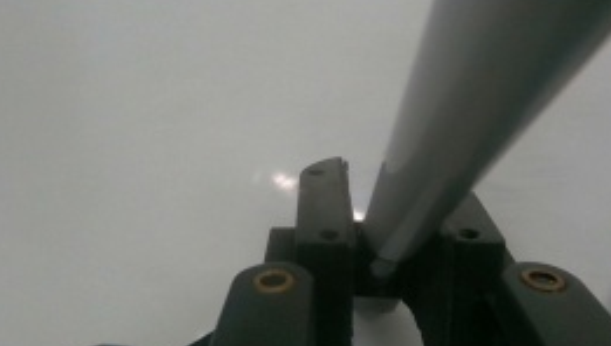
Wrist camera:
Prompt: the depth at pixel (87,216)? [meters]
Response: It's about 0.158 meters away.

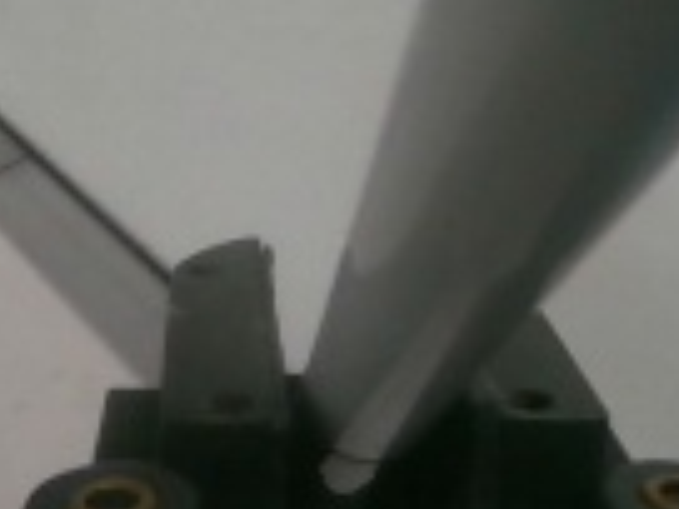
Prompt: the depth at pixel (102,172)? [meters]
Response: It's about 0.225 meters away.

